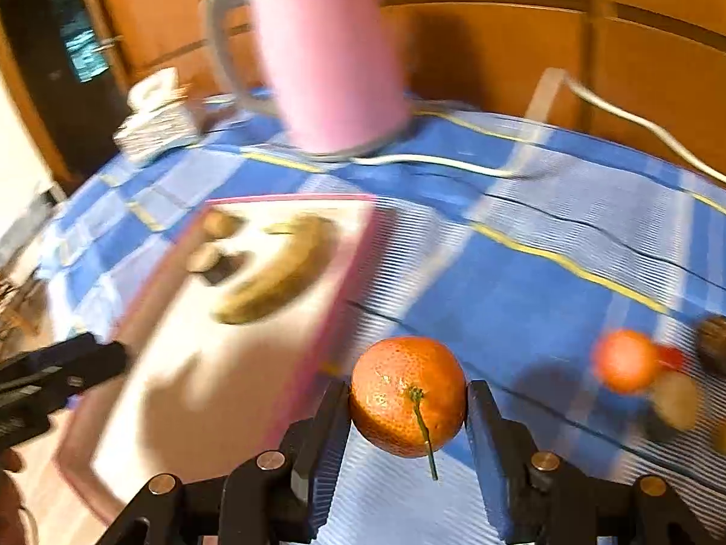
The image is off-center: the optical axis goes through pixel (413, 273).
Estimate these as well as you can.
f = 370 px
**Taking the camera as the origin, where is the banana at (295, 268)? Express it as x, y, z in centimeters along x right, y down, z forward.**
(-8.0, -1.5, 25.7)

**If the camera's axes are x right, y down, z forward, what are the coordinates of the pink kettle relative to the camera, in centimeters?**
(-7.5, -21.7, 30.3)

